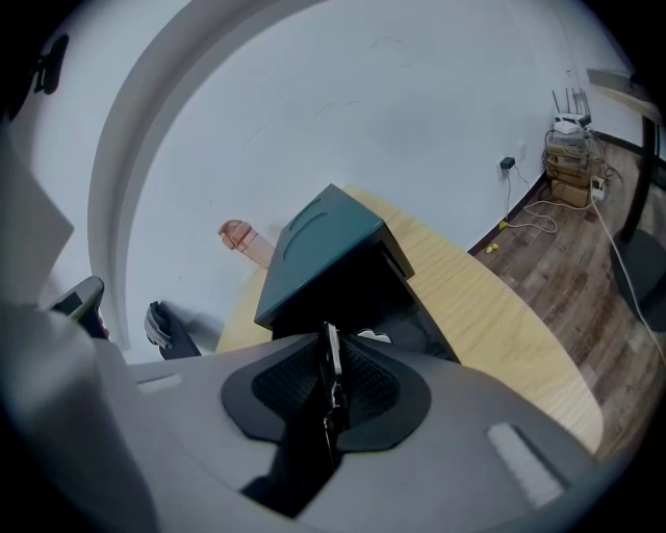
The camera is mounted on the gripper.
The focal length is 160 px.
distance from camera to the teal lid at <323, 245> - 5.5 inches
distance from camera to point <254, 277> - 21.7 inches
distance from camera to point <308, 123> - 14.4 inches
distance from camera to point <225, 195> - 17.2 inches
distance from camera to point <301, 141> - 15.4 inches
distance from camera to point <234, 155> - 14.9 inches
